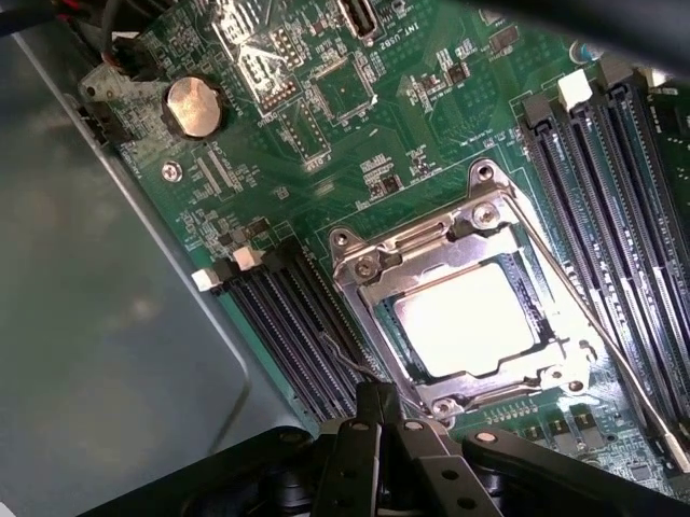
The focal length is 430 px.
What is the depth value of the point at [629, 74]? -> 10.9 centimeters
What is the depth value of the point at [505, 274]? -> 15.1 centimeters
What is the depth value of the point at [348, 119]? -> 14.5 centimeters
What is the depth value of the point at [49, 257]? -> 12.6 centimeters
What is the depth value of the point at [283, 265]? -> 15.0 centimeters
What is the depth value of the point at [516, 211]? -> 14.0 centimeters
